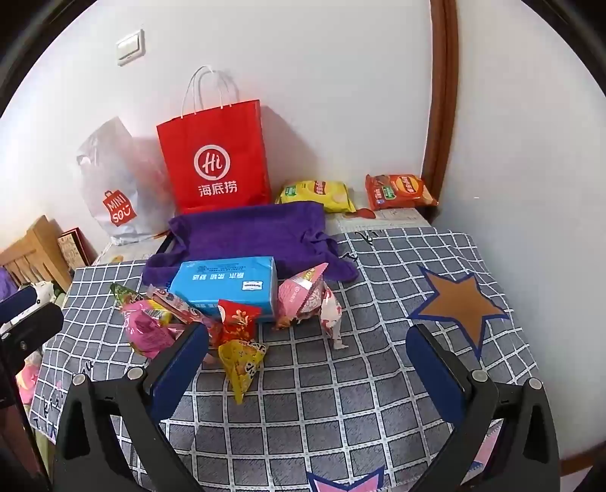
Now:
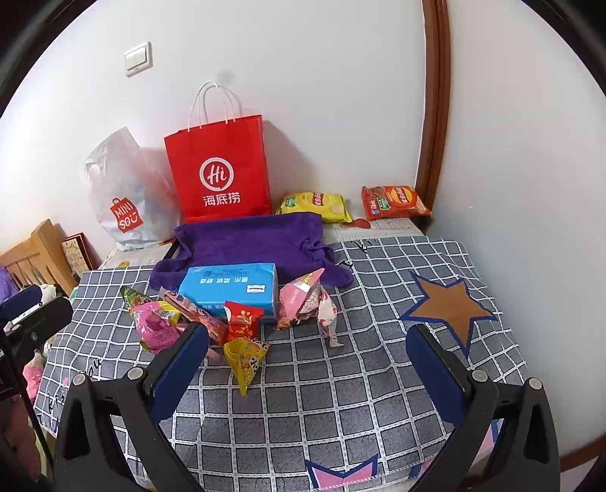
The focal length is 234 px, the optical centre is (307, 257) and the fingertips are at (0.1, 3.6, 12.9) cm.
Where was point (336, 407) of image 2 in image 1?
[340, 415]
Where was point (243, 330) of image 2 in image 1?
[239, 331]
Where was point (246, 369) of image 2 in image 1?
[242, 376]
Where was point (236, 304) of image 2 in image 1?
[230, 303]
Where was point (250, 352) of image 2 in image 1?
[245, 356]
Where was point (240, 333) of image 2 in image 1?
[236, 335]
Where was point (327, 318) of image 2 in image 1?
[331, 318]
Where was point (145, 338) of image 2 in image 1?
[135, 341]
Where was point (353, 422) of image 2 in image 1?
[358, 432]
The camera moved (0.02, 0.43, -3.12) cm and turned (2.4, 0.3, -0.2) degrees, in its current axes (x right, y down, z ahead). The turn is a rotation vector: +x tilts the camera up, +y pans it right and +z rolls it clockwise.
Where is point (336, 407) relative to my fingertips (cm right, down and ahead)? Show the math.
Match in image 1: (340, 415)
Lens distortion: too large to triangulate
Depth ≈ 23.5 cm
Right of the camera ≈ 3.4 cm
Down from the camera ≈ 17.8 cm
From the fingertips = (right, down, depth) − fingertips = (3.4, 17.8, 23.5) − (0.1, 3.6, 12.9) = (3.3, 14.2, 10.6) cm
Between the fingers? no
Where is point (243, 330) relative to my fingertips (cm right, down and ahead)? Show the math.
Match in image 1: (239, 331)
Lens distortion: small
Corrected for the turn = (239, 331) rotated by (-2.4, -0.3, 0.2) degrees = (236, 342)
Shift in y = 342 − 330 = 12 px
Pixels from centre = 342 − 257 = 85 px
Depth = (focal length × move down − pixels from centre × move ahead) ÷ shift = (234 × 0.43 − 85 × (-3.12)) ÷ 12 = (100.62 − (-265.2)) ÷ 12 = 365.82 ÷ 12 = 30.5 cm
Right of the camera ≈ -8.8 cm
Down from the camera ≈ 10.1 cm
From the fingertips = (right, down, depth) − fingertips = (-8.8, 10.1, 30.5) − (0.1, 3.6, 12.9) = (-8.9, 6.5, 17.6) cm
Between the fingers? no
